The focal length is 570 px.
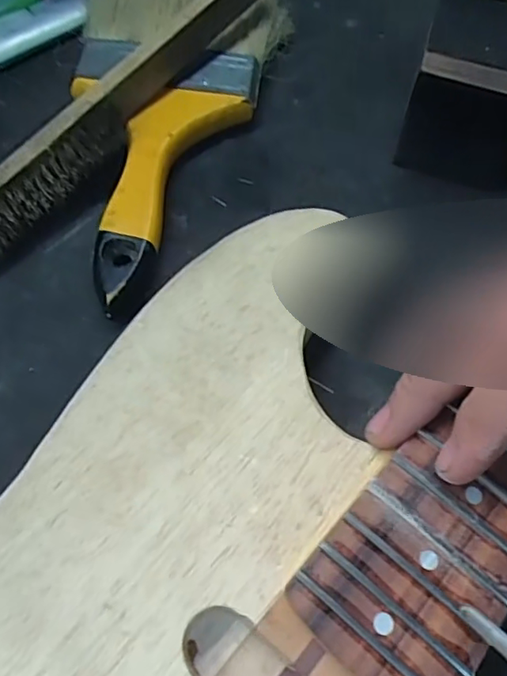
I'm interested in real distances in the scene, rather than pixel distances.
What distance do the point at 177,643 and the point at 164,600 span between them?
0.013 m

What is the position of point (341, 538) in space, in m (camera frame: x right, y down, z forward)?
(0.028, 0.063, 0.176)

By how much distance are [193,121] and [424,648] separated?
0.261 metres

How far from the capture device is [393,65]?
363 millimetres

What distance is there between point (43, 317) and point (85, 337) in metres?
0.023

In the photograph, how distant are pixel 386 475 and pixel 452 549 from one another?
0.031 meters

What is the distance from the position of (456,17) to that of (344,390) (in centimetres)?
21.6

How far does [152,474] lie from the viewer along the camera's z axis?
0.192 metres

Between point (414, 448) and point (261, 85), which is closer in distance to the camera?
point (414, 448)

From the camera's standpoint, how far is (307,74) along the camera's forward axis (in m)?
0.344

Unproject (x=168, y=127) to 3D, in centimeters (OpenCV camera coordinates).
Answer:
(-4.3, -10.8, 29.8)

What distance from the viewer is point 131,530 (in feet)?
0.599

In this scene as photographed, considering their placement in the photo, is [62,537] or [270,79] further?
[270,79]

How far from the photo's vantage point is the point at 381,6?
387 mm

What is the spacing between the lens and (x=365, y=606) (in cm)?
16.7

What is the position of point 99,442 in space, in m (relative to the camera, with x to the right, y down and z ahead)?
(-0.052, 0.036, 0.196)

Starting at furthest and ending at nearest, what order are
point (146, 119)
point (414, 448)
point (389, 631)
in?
point (146, 119) > point (414, 448) > point (389, 631)

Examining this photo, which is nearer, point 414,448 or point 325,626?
point 325,626

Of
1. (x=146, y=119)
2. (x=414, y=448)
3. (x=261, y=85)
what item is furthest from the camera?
(x=261, y=85)

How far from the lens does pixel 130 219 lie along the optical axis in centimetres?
26.7

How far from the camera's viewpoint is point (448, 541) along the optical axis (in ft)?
0.577

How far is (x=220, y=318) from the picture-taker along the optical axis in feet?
0.730
